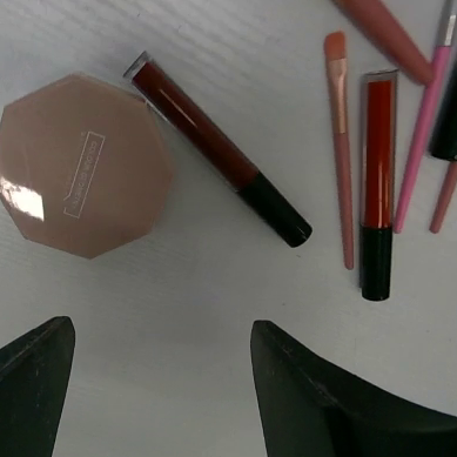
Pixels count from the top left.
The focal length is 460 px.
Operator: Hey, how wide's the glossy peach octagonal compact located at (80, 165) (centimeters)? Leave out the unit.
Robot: 6.2
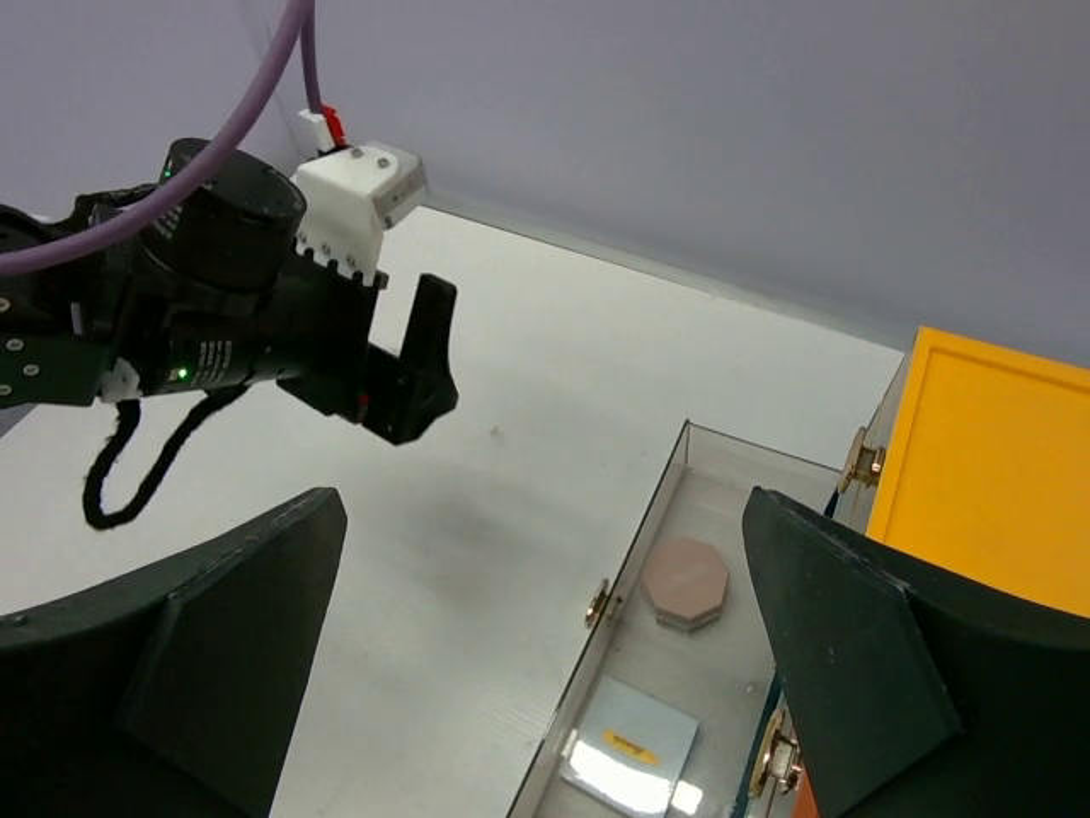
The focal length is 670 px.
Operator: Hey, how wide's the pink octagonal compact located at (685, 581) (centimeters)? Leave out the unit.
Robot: 6.3
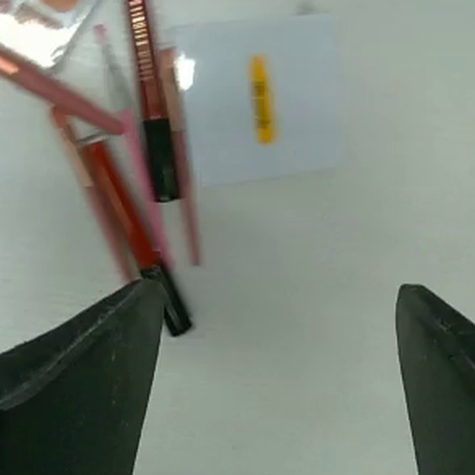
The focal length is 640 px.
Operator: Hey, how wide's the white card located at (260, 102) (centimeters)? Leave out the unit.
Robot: 7.5
